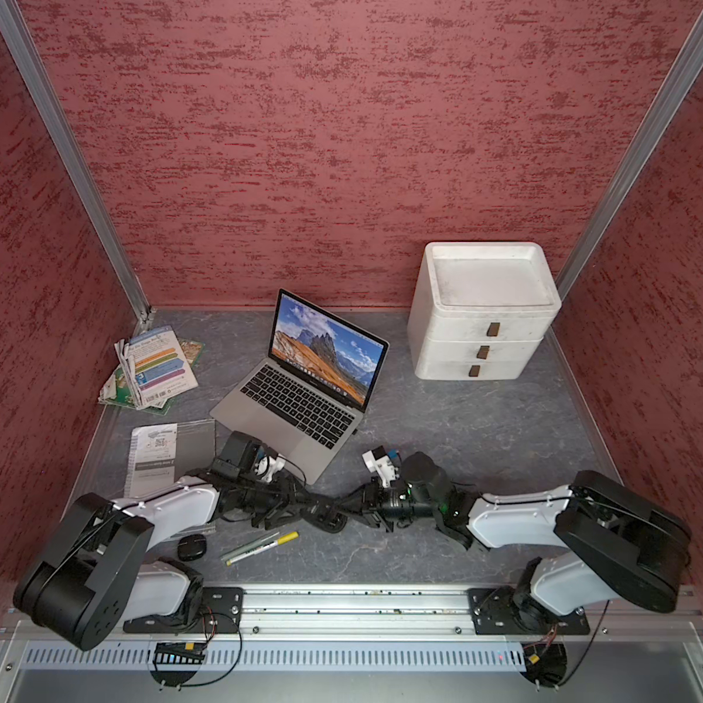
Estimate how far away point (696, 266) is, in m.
0.779
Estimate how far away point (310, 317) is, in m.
0.986
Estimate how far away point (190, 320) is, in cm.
120.6
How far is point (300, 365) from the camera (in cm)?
106.1
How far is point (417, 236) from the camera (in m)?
1.085
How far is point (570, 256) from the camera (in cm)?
111.4
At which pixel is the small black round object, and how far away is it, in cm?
(197, 543), 81.1 cm
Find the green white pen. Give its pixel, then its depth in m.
(262, 541), 0.819 m
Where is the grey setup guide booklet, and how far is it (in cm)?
(195, 441), 95.6 cm
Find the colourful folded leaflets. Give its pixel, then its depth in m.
(153, 367), 1.082 m
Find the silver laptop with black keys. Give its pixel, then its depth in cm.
(321, 372), 102.3 cm
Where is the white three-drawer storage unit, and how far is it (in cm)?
(476, 311), 89.6 cm
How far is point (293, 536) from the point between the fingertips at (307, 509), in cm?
5.6
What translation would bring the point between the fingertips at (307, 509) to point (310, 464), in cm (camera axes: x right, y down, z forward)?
0.1, -6.7, 8.5
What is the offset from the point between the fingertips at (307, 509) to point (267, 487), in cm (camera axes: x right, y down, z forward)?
-7.1, -6.4, -6.2
